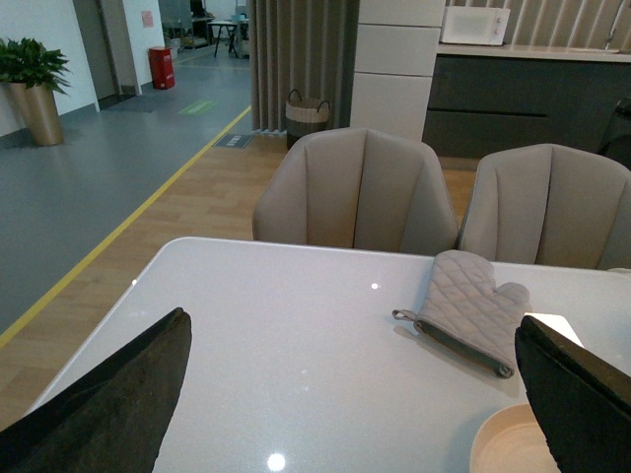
Query: In this image, which is closer: the spot at pixel 531,375 or the table at pixel 296,324? Tell me briefly.
Result: the spot at pixel 531,375
Query: i need the depth for the spot at pixel 535,226
(Unit: mm) Answer in a sentence.
Result: That's 867 mm.
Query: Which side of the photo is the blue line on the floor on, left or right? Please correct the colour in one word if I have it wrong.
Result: Yellow
Query: Is it more than 2000 mm from the camera to the spot at pixel 331,229?
Result: No
Query: Relative to the spot at pixel 605,369, how far back does the spot at pixel 179,426 sit in mm? Answer in a sentence.
Result: The spot at pixel 179,426 is farther by 369 mm.
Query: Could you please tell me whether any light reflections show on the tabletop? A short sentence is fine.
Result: Yes, a few small bright spots of light are reflected on the glossy tabletop.
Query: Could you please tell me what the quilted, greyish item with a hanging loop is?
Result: An oven mitt
